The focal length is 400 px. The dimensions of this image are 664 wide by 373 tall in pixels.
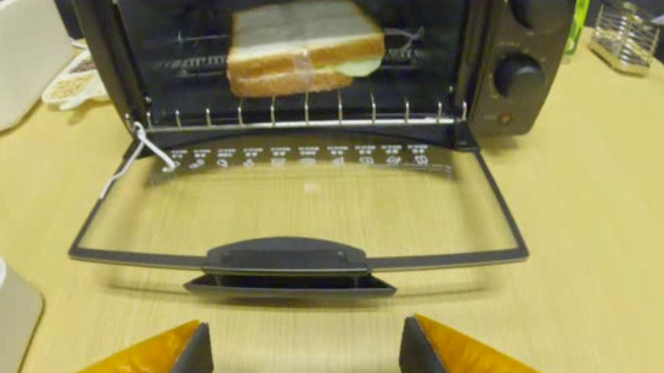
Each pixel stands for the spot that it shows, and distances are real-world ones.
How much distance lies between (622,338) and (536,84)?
0.199 m

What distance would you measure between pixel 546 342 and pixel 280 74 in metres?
0.244

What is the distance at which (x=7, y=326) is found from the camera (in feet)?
0.555

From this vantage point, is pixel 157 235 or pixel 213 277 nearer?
pixel 213 277

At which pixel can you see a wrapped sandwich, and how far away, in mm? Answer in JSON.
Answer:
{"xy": [303, 44], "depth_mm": 236}

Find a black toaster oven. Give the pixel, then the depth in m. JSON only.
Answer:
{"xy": [517, 35], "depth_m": 0.223}

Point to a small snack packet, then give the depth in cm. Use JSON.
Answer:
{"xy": [72, 84], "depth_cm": 40.1}

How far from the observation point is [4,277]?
0.173m

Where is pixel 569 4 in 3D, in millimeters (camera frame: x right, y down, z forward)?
(157, -135, 199)

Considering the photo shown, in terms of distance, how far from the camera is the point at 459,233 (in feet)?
0.807

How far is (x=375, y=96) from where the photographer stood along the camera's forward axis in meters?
0.291

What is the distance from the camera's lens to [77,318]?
201mm

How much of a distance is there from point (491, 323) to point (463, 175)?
0.437 feet

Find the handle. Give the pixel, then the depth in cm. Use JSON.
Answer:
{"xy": [286, 258], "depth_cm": 19.8}

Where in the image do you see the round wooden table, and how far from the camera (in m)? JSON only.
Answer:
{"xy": [640, 266], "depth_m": 0.212}

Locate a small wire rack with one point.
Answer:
(623, 33)

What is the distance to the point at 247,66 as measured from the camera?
0.784 ft

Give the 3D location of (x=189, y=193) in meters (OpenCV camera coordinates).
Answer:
(-0.106, 0.006, 0.284)

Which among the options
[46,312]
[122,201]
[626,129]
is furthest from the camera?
[626,129]

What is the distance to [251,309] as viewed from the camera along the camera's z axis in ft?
0.695

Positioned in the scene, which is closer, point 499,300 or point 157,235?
point 499,300

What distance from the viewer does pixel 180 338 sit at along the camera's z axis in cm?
12.8

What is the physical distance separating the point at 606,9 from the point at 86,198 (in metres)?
0.683
